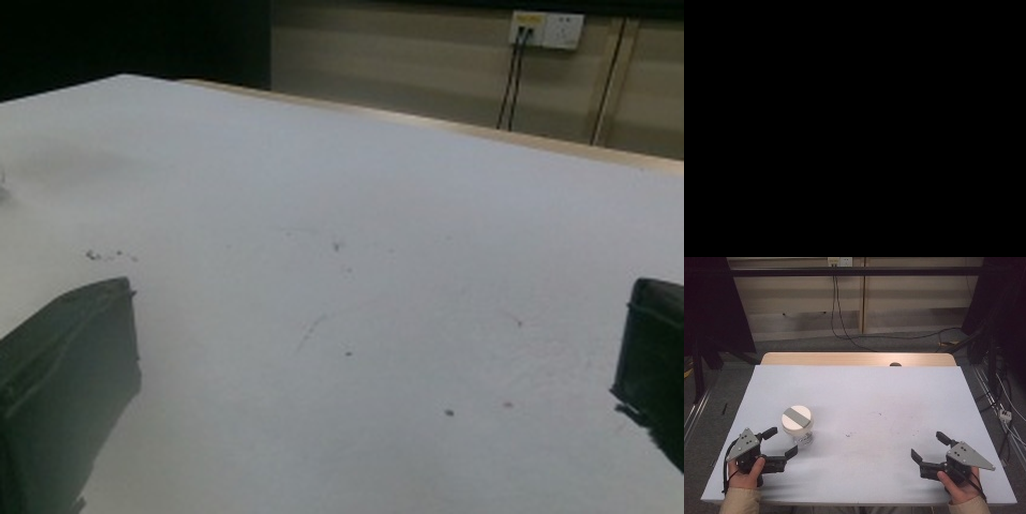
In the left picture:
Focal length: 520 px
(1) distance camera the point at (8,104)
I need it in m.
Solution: Its depth is about 0.531 m.
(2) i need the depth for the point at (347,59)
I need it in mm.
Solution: Maybe 1586 mm.
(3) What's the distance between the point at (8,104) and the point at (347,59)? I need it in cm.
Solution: My estimate is 119.9 cm.
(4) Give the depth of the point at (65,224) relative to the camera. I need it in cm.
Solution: Maybe 30.3 cm.
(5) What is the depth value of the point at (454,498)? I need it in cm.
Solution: 15.4 cm or so.
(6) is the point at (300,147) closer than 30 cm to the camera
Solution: no
